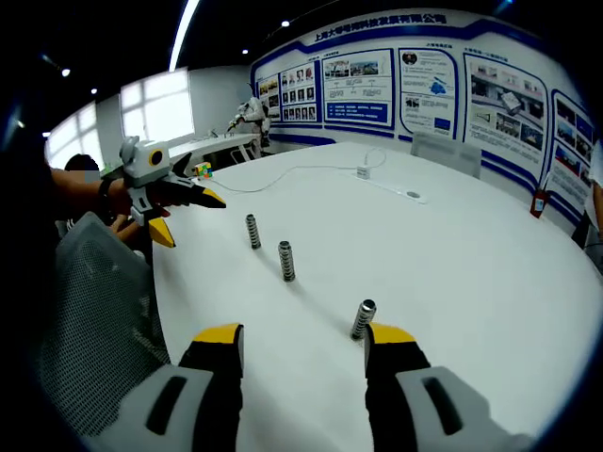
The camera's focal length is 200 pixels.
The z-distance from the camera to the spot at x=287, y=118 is 3.331 m.
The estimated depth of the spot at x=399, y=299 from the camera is 0.216 m.
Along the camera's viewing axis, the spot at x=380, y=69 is 1.593 m out.
